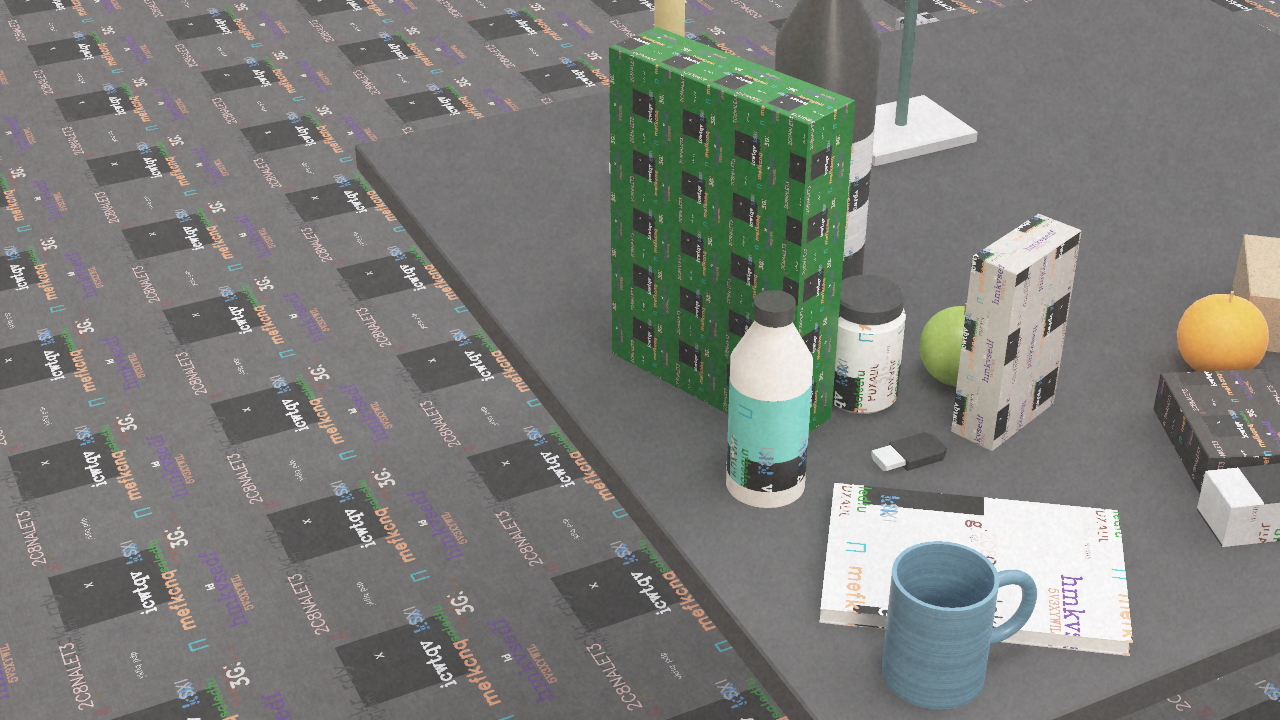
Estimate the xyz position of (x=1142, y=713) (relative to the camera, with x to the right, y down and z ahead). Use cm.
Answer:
(61.4, 43.2, 213.7)

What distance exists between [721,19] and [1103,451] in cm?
268.7

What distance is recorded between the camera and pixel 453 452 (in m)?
2.578

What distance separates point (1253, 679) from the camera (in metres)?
2.186

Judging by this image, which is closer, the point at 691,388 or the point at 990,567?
the point at 990,567

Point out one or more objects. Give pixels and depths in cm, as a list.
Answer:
- bottle (769, 406): 126.4 cm
- plug (910, 452): 135.7 cm

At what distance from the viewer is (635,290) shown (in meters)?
1.432

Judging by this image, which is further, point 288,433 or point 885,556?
point 288,433

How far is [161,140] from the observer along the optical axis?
3.422 meters

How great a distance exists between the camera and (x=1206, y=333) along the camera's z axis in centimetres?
142.4

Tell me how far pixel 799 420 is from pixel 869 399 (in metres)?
0.139

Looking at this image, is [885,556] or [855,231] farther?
[855,231]

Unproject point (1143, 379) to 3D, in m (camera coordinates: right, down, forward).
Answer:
(0.420, 0.016, 1.458)

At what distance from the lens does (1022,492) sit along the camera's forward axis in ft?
4.369

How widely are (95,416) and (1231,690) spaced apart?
5.460ft

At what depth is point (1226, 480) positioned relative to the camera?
4.205ft

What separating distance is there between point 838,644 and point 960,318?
0.345 m

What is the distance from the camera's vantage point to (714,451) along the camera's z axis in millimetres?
1375
